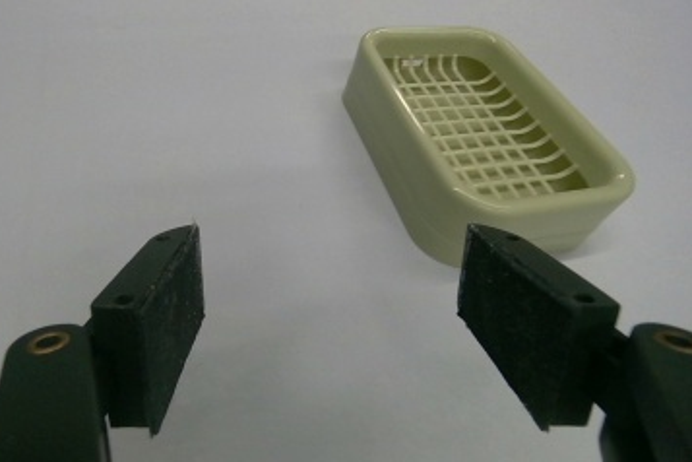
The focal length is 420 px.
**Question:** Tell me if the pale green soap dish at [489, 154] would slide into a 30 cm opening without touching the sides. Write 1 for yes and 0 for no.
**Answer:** 1

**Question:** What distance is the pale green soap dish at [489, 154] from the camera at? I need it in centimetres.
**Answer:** 18.5 cm

